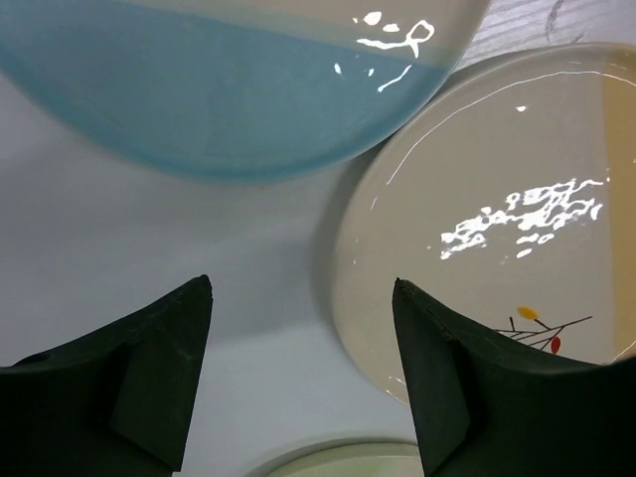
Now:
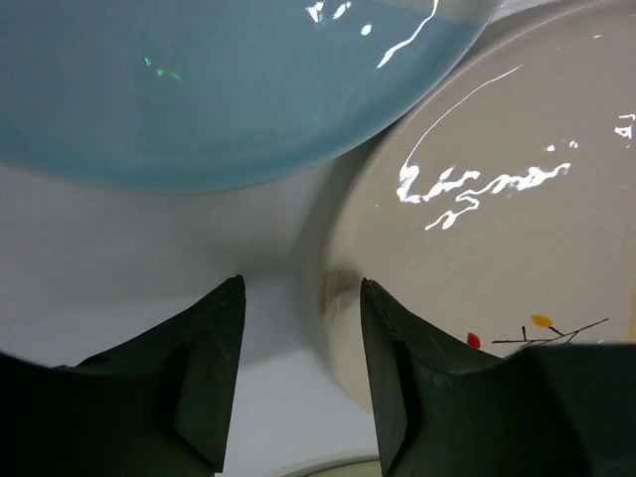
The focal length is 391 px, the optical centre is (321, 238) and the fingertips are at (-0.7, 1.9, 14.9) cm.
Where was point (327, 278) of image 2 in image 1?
[337, 260]
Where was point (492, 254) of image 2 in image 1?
[476, 250]
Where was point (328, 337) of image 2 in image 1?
[337, 312]
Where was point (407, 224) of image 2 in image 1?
[401, 219]
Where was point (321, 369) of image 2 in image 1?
[333, 342]
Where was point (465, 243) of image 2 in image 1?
[451, 239]
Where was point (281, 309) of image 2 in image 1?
[300, 286]
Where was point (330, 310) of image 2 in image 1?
[338, 289]
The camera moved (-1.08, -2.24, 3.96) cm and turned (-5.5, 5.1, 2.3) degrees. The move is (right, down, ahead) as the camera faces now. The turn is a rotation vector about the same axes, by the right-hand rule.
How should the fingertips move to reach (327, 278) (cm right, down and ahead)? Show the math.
Match in image 1: (337, 260)
Lens distortion: small
Corrected for the turn = (337, 260) rotated by (5.5, -5.1, -2.3) degrees = (302, 222)
Parallax in y = 222 - 278 = -56 px
Pixels from centre = 222 - 238 = -16 px
Depth = (focal length × move down - pixels from centre × move ahead) / parallax = (391 × (-2.24) - (-16) × 3.96) / (-56) = (-875.84 - (-63.36)) / (-56) = -812.48 / (-56) = 14.5 cm
Right of the camera = (x - centre x) × depth / focal length = (327 - 321) × 14.5 / 391 = 0.2 cm
Down from the camera = (y - centre y) × depth / focal length = (278 - 238) × 14.5 / 391 = 1.5 cm
Offset = (right, down, depth) - fingertips = (0.2, 1.5, 14.5) - (-0.7, 1.9, 14.9) = (0.9, -0.4, -0.4) cm
If I closed now, would that point be between the fingertips? yes
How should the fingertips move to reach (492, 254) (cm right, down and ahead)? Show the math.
Match in image 1: (476, 250)
Lens distortion: small
Corrected for the turn = (476, 250) rotated by (5.5, -5.1, -2.3) degrees = (437, 207)
Parallax in x = 437 - 492 = -55 px
Pixels from centre = 437 - 321 = 116 px
Depth = (focal length × move right - pixels from centre × move ahead) / parallax = (391 × (-1.08) - 116 × 3.96) / (-55) = (-422.28 - 459.36) / (-55) = -881.64 / (-55) = 16.0 cm
Right of the camera = (x - centre x) × depth / focal length = (492 - 321) × 16.0 / 391 = 7.0 cm
Down from the camera = (y - centre y) × depth / focal length = (254 - 238) × 16.0 / 391 = 0.7 cm
Offset = (right, down, depth) - fingertips = (7.0, 0.7, 16.0) - (-0.7, 1.9, 14.9) = (7.7, -1.2, 1.1) cm
If I closed now, would that point be between the fingertips? no
